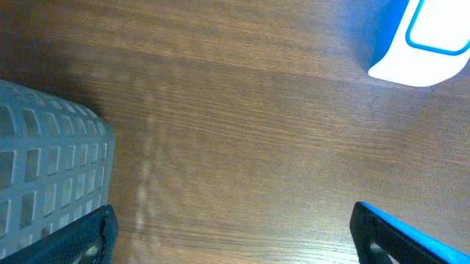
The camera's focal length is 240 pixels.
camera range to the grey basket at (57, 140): 20.8 cm
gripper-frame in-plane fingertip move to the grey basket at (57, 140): 15.7 cm to the left, then 2.5 cm down
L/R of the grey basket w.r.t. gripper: Left
